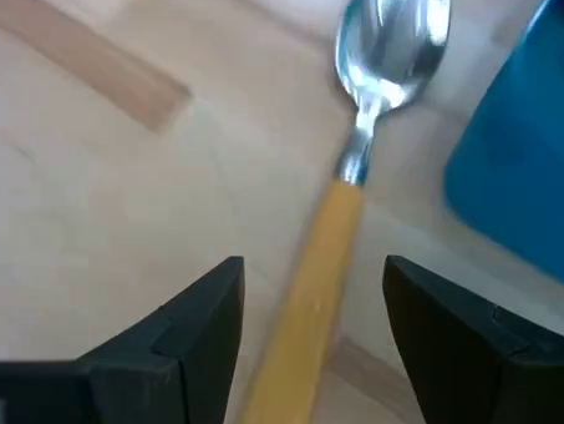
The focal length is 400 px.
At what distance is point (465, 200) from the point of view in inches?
5.46

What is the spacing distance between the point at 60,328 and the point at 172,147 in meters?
0.072

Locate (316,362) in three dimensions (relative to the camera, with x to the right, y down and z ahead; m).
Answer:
(0.011, 0.046, 0.124)

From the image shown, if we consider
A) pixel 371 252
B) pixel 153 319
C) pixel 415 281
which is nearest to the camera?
pixel 153 319

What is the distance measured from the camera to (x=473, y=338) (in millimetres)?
69

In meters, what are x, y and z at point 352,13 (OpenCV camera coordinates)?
(0.028, -0.077, 0.156)

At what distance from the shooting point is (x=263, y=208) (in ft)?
0.472

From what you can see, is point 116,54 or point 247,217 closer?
point 247,217

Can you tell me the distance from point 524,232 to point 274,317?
0.088 m

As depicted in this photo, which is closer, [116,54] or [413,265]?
[413,265]

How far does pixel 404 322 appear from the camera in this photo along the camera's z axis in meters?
0.096

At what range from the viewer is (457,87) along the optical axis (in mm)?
157

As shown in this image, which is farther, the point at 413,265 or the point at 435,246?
the point at 435,246

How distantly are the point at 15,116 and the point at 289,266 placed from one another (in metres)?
0.122

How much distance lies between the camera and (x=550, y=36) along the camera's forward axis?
0.529ft

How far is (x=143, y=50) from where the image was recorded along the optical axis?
6.48 inches

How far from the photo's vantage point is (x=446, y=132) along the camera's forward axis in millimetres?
151

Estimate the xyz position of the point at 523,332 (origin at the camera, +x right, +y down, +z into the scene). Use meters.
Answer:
(0.041, 0.020, 0.068)

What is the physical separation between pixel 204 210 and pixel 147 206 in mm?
21

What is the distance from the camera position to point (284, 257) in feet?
0.455

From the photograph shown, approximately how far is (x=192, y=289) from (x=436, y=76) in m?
0.130

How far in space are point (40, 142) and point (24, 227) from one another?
0.033 metres

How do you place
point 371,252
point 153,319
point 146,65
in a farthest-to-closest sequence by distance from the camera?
point 146,65 > point 371,252 > point 153,319
